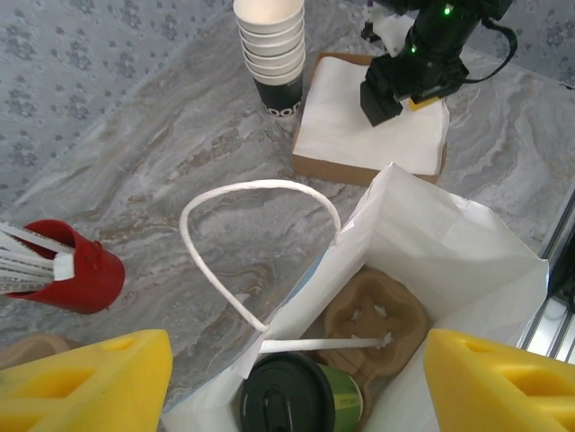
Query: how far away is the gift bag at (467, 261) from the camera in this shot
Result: 263 mm
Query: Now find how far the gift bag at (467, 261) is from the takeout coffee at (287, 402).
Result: 178 mm
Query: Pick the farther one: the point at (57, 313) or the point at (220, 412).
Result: The point at (57, 313)
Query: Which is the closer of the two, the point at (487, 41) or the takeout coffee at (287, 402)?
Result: The takeout coffee at (287, 402)
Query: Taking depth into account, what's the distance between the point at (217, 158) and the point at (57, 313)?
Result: 323 mm
